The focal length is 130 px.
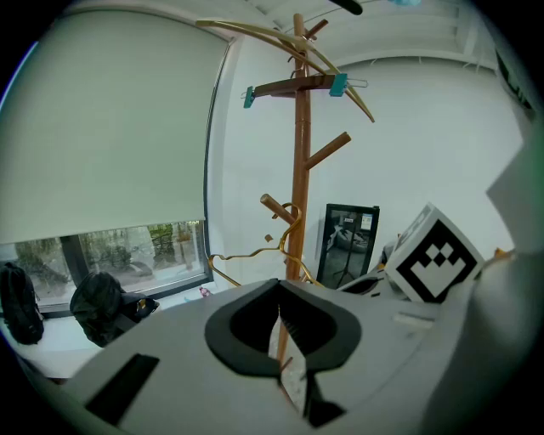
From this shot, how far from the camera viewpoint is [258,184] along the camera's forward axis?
0.82m

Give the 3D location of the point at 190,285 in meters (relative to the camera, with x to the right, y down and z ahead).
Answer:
(-0.614, 0.508, 0.797)

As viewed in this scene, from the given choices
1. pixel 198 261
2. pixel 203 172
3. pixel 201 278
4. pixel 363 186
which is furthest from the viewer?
pixel 363 186

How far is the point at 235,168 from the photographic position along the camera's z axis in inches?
26.75

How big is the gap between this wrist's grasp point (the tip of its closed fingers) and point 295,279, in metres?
0.20

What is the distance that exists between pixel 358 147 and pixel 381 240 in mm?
958

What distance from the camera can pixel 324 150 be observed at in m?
0.20

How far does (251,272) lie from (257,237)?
0.26 meters

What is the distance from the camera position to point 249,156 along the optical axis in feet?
2.41

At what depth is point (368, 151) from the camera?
1019 millimetres

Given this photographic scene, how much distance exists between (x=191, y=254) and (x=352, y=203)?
1.56m

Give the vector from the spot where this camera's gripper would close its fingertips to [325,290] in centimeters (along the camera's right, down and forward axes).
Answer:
(3.1, 0.1, -2.7)

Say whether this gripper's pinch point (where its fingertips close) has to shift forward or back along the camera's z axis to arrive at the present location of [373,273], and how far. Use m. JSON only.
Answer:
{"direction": "forward", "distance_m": 0.040}

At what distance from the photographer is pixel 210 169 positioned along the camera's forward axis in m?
0.75

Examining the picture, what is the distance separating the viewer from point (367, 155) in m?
1.03

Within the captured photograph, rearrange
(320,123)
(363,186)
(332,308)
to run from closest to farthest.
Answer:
(332,308) → (363,186) → (320,123)

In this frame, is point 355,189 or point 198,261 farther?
point 355,189

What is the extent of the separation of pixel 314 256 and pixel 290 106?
157.1 cm

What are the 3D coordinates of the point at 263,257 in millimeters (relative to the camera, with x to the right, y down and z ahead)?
(-71, 303, 945)

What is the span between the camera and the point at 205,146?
2.365 feet

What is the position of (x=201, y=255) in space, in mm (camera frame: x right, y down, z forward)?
(-581, 309, 933)

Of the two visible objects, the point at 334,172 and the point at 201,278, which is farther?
the point at 334,172

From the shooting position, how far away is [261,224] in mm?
881

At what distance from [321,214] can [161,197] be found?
55.12 inches

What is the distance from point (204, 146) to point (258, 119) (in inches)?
15.86

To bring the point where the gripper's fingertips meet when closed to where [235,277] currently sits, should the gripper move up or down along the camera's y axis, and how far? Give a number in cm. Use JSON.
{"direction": "down", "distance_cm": 33.5}
